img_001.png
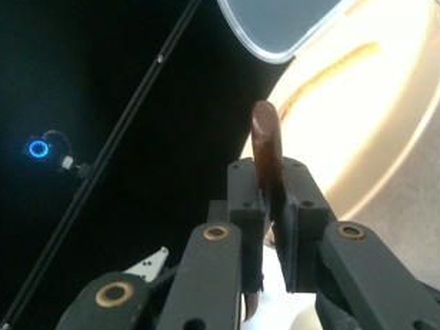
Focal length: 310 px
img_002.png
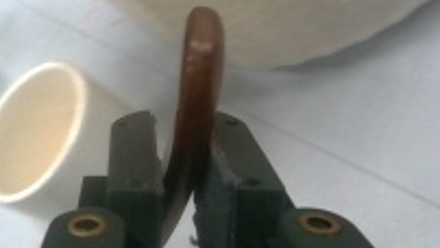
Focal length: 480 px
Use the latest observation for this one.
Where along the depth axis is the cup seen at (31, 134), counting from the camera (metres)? The camera is separated from the cup seen at (31, 134) by 0.20 metres.
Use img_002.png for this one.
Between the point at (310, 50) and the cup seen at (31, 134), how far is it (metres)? Going straight from the cup seen at (31, 134) to the point at (310, 50) covers 0.12 metres.
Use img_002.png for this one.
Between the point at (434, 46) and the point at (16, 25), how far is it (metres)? The point at (16, 25) and the point at (434, 46) are 0.31 metres apart.
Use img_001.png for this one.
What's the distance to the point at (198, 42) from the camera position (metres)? The z-distance from the camera to the point at (198, 42) is 1.31 metres.
